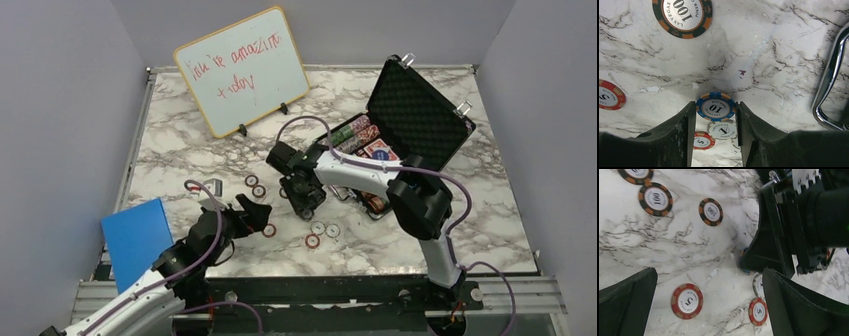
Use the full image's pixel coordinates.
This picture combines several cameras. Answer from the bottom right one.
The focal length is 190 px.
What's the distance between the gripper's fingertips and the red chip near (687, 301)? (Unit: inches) 3.4 in
